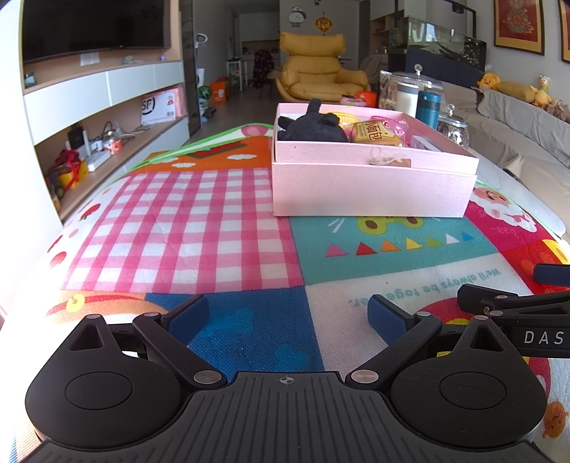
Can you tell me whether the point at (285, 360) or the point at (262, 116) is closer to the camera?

the point at (285, 360)

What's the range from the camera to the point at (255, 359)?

approx. 12.9 centimeters

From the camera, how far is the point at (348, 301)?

approx. 16.1 centimeters

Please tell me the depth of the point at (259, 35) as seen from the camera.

approx. 475.9 centimeters

